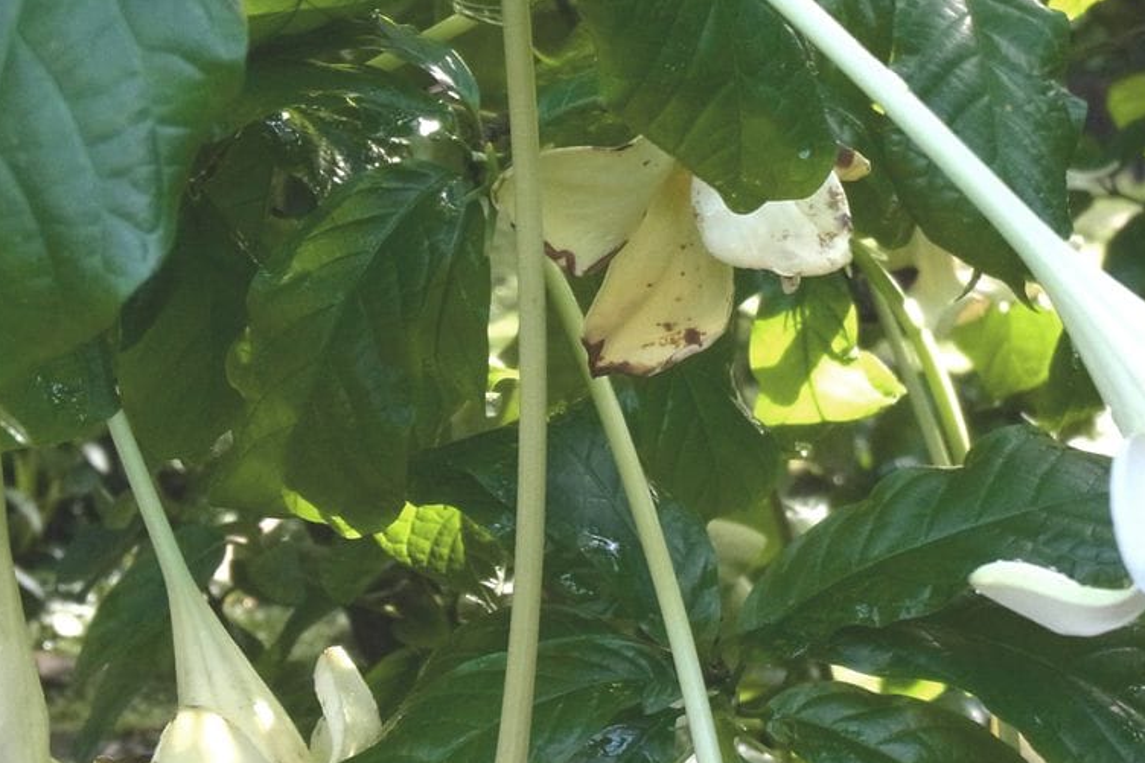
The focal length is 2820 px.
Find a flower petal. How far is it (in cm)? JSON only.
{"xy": [660, 291], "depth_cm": 66.4}
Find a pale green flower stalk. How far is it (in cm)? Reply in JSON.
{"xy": [1100, 319], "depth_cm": 51.7}
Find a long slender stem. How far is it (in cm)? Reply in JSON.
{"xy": [527, 290], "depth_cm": 58.5}
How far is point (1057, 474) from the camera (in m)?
0.734
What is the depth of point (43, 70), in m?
0.497
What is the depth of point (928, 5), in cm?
73.7
